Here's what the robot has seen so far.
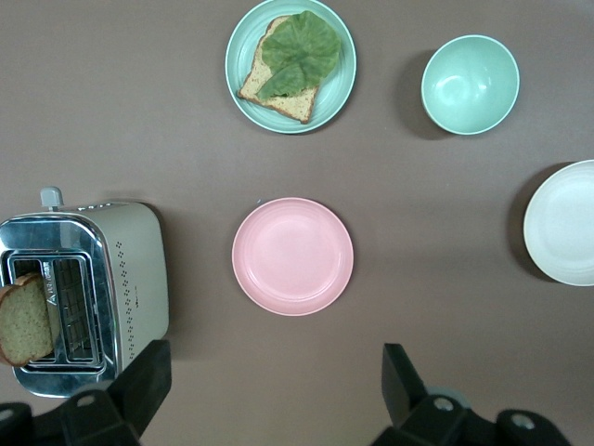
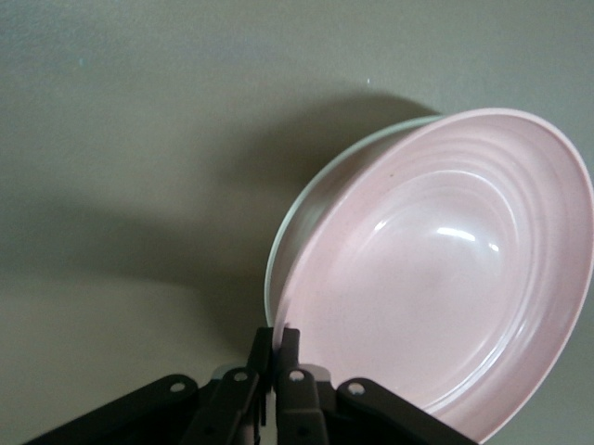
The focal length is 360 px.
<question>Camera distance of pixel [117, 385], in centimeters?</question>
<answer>23 cm</answer>
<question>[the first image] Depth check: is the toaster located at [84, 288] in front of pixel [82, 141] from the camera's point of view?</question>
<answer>yep</answer>
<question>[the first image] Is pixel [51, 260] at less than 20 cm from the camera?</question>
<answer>nope</answer>
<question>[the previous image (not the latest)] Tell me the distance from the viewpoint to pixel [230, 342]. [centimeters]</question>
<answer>64 cm</answer>
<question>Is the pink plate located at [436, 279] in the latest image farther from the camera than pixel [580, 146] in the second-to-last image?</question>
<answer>nope</answer>
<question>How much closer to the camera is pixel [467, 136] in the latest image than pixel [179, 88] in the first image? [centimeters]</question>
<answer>41 cm</answer>
